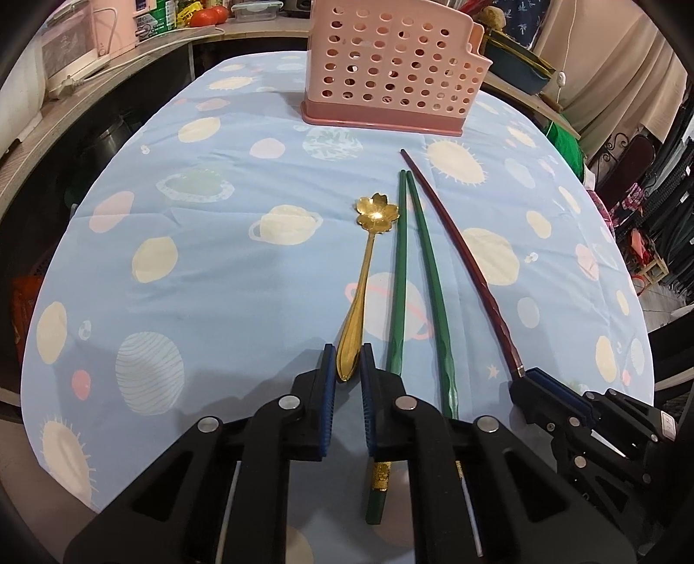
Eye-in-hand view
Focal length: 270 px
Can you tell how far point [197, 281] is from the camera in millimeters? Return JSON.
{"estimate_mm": 135}
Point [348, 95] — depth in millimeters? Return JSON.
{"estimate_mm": 206}
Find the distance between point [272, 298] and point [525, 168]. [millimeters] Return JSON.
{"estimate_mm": 326}
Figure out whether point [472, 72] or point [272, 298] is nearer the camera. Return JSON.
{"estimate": "point [272, 298]"}
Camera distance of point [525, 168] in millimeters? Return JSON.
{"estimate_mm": 259}
